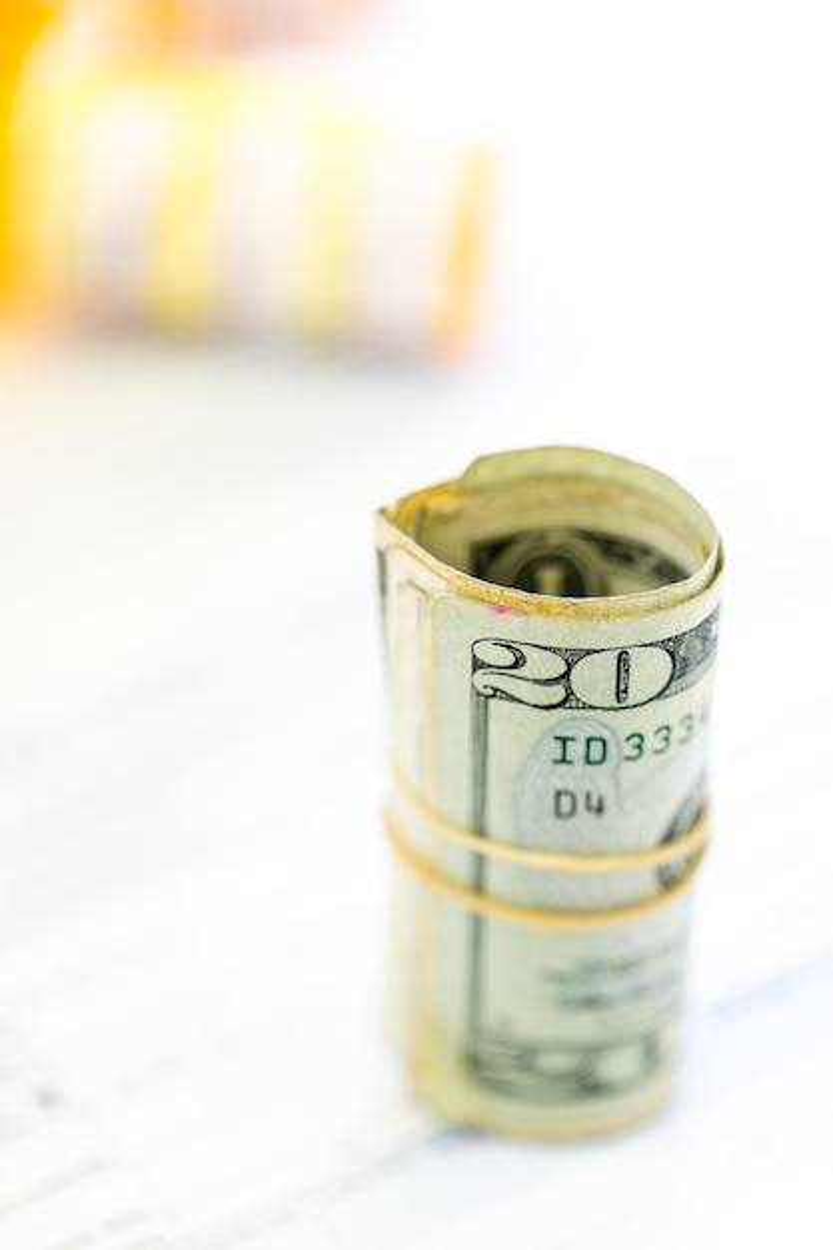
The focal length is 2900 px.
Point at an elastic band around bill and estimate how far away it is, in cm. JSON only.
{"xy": [530, 911], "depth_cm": 31.3}
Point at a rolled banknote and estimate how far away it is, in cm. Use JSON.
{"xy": [546, 783], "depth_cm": 30.4}
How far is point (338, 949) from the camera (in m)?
0.361
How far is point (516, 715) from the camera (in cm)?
30.0
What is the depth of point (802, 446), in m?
0.463
